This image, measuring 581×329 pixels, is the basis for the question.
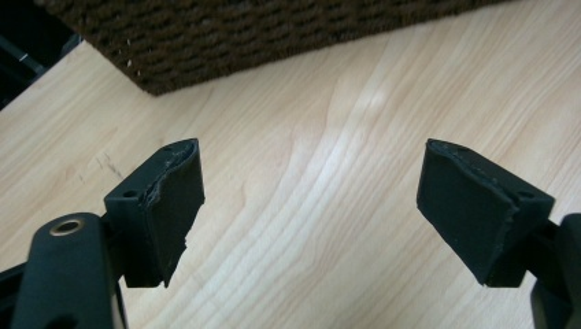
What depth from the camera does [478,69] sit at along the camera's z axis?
0.672 feet

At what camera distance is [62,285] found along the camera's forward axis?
0.051 metres

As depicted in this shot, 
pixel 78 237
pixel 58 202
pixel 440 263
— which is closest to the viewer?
pixel 78 237

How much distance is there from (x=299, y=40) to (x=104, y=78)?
229 mm

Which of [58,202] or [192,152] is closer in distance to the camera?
[192,152]

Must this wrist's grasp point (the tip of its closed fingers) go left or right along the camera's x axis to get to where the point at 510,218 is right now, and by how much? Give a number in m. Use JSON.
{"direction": "right", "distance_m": 0.041}

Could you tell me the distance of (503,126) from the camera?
0.182 metres

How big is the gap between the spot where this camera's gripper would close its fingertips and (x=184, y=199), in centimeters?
4.8

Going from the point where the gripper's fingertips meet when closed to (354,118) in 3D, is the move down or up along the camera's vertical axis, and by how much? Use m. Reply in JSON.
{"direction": "up", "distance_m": 0.035}

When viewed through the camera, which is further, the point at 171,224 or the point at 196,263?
the point at 196,263

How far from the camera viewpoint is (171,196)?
80 mm

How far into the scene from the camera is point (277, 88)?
0.814ft

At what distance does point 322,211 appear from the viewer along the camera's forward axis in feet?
0.620

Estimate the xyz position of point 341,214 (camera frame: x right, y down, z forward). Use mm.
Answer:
(32, 31, 185)

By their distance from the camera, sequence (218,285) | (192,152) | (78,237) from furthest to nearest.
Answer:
(218,285), (192,152), (78,237)

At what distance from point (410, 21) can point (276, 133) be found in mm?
140

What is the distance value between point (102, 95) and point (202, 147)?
0.160 metres

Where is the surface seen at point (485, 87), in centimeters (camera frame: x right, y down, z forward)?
(13.0, -5.2, 19.7)

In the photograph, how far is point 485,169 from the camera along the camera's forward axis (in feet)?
0.261

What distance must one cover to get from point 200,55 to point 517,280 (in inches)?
9.95

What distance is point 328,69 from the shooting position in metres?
0.242

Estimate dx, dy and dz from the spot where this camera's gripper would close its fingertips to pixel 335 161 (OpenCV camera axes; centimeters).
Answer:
(2.0, -0.4, 9.1)

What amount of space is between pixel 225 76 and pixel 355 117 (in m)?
0.130

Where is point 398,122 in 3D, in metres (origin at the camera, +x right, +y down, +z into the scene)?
(0.073, -0.029, 0.203)

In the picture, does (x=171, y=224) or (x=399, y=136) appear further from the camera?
(x=399, y=136)

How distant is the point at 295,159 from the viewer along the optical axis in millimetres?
212

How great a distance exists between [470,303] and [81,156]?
0.325 m
